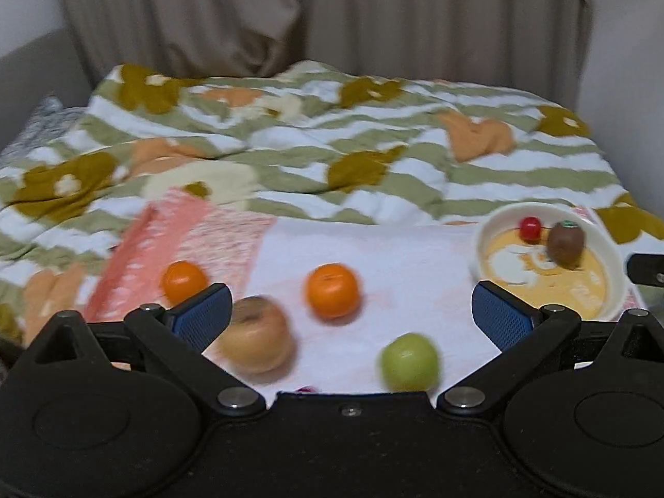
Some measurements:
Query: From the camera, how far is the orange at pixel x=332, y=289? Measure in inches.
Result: 14.5 in.
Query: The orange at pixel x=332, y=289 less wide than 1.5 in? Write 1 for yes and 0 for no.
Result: 0
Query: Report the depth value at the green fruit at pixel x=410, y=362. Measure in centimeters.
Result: 29.7 cm.
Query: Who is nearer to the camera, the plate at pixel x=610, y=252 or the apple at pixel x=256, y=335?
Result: The apple.
